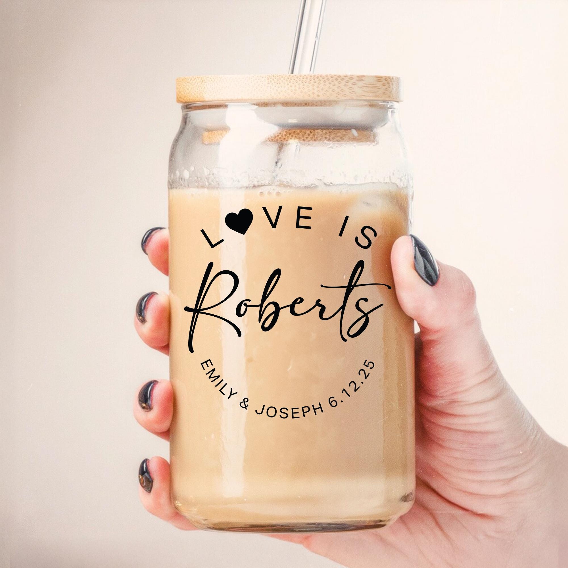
### Check the length of the mason jar. [inches]
5.5

### The bamboo lid length? [inches]
2.7

### Not the length, the width: how wide is the mason jar? [inches]
2.7

